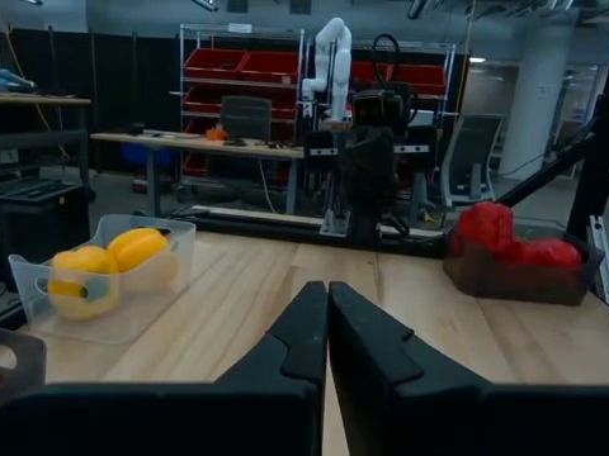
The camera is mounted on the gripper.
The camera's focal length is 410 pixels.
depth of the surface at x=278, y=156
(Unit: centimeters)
~289.9 cm

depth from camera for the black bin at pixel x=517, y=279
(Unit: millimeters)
~588 mm

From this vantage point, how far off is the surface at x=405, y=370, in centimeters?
~6.2 cm

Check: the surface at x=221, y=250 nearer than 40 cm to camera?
No

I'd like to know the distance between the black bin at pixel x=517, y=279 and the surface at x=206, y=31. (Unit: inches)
~161.7 in

